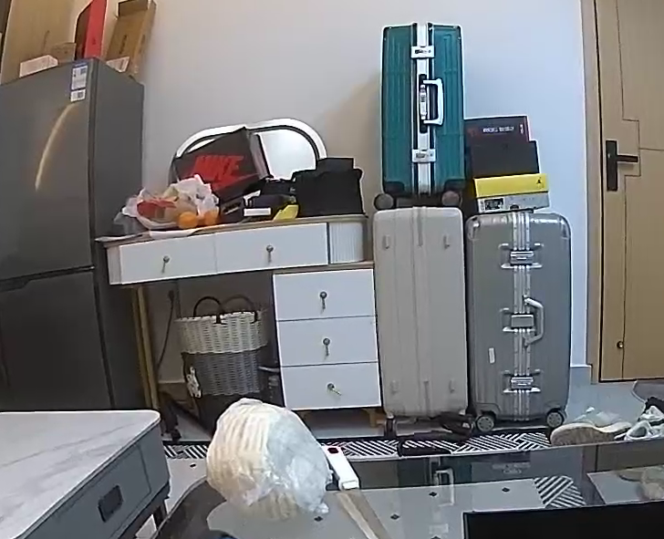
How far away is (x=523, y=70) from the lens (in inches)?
83.87

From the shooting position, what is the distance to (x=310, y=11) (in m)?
2.251

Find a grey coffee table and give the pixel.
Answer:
(5, 513)

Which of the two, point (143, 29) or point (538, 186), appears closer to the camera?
point (538, 186)

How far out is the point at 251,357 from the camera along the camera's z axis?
1977 millimetres

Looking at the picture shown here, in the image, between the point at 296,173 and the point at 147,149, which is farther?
the point at 147,149

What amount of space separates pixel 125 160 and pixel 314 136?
0.792 metres

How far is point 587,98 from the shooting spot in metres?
2.093

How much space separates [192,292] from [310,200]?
26.30 inches

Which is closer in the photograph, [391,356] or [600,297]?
[391,356]

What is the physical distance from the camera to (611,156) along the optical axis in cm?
209.6

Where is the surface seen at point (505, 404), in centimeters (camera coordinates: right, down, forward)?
(57.1, 44.5, 175.2)

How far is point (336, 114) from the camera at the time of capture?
226.8 cm

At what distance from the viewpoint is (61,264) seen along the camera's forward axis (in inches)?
76.76

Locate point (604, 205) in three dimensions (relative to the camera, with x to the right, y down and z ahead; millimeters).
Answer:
(1100, -295, 2118)

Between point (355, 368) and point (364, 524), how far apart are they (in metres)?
1.415

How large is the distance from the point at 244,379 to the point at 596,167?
63.79 inches

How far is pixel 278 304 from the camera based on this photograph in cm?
189.0
